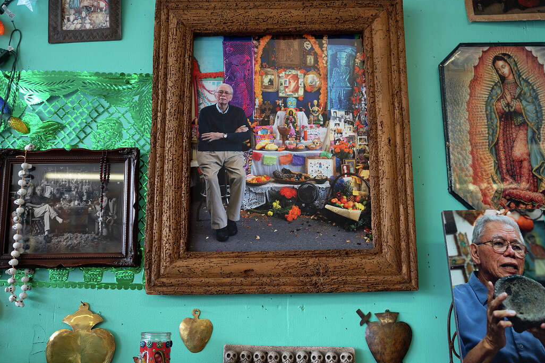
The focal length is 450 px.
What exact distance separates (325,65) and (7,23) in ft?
3.48

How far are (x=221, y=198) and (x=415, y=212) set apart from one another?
586 millimetres

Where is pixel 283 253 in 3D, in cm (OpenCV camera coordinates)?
(3, 21, 130)

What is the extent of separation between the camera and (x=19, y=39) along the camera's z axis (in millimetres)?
1483

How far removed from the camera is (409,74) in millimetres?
1448

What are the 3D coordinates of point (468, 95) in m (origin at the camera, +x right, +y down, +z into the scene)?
(0.62, -0.27, 1.42)

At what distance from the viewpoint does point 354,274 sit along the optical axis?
1.28 m

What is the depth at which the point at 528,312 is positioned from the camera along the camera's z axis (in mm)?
1111

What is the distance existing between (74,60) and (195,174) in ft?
1.84

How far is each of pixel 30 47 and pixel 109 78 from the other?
308 millimetres

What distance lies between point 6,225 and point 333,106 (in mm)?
1062

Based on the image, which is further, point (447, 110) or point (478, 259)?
point (447, 110)

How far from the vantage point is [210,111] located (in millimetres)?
1397

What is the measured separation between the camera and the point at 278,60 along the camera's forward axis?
1427 mm

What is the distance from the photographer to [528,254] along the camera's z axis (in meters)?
1.17

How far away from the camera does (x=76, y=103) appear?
1.43 m

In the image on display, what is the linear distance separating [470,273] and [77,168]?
1168 millimetres

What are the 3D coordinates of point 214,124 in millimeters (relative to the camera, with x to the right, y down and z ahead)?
(-180, -176, 1387)

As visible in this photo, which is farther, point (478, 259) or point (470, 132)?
point (470, 132)

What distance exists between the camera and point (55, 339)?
127cm
